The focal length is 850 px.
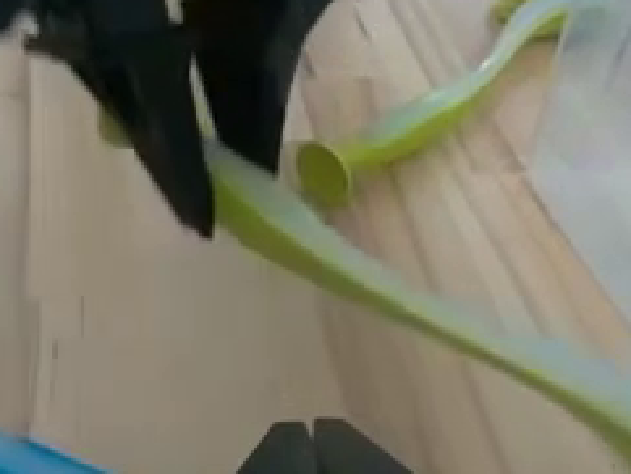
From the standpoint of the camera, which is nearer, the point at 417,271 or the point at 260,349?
the point at 260,349

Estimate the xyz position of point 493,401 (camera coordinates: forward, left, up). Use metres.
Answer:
(0.315, -0.065, -0.061)

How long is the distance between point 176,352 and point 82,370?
1.39 inches

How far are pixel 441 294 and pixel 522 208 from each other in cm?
7.3

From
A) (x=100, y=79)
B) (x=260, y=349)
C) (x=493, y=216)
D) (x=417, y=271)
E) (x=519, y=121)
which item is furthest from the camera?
(x=519, y=121)

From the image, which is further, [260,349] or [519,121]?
[519,121]

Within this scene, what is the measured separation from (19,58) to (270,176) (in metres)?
0.23

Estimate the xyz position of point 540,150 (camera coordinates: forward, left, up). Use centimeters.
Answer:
(40.5, -10.2, 3.9)

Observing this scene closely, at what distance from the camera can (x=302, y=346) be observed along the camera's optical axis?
322 millimetres

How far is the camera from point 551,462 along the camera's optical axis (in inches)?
11.78

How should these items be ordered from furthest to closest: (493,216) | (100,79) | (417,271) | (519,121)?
(519,121) → (493,216) → (417,271) → (100,79)

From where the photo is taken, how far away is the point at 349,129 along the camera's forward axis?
1.396 ft

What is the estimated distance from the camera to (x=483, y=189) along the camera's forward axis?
40.4 cm

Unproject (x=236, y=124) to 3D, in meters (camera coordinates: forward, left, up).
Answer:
(0.270, 0.025, 0.035)

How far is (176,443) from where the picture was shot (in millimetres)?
283

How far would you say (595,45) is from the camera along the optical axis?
358 millimetres

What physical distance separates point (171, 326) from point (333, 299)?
0.216 feet

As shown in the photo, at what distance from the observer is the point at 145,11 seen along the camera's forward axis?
0.22 m

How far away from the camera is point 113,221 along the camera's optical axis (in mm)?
358

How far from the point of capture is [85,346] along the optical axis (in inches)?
12.12

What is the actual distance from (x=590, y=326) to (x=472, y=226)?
2.64 inches

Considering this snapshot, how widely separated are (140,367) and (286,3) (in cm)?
13.9

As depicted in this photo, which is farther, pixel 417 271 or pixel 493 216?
pixel 493 216
